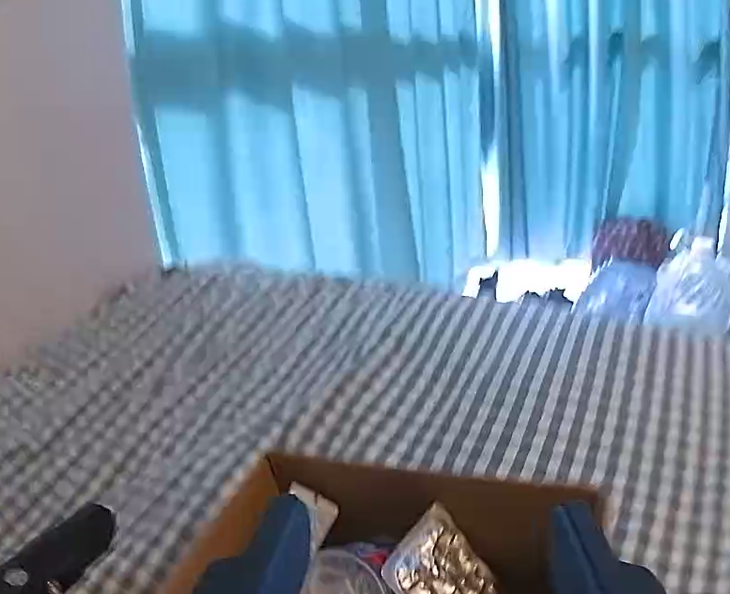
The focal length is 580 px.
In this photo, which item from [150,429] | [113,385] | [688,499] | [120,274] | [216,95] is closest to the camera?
[688,499]

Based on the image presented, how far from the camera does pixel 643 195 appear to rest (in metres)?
2.108

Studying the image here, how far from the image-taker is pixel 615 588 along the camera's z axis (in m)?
0.083

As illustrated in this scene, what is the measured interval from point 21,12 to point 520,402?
2.600 ft

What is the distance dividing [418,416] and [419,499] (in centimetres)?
18.0

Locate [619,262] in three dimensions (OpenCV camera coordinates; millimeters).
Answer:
(935, -143, 2005)

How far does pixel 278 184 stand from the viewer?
4.078 feet

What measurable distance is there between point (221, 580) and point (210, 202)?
3.597ft

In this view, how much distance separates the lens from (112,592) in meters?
0.373

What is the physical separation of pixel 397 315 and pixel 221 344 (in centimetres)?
21.3

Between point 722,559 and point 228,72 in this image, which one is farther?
point 228,72

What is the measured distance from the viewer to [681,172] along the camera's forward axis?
197.4 centimetres

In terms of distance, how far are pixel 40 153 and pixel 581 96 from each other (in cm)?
195.0

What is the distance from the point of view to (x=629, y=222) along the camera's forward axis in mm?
2079

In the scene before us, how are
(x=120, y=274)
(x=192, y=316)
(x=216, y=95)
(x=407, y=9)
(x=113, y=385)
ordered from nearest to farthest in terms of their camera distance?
1. (x=113, y=385)
2. (x=192, y=316)
3. (x=120, y=274)
4. (x=216, y=95)
5. (x=407, y=9)

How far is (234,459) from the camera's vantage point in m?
0.480

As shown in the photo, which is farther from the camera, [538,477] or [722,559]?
[538,477]

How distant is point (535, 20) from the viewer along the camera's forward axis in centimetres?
199.6

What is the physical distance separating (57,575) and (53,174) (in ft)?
2.391

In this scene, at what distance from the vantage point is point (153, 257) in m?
0.911

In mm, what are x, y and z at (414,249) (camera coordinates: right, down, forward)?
(144, -140, 1697)

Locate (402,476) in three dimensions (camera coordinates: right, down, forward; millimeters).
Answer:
(21, 105, 330)

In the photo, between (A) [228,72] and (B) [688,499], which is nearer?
(B) [688,499]
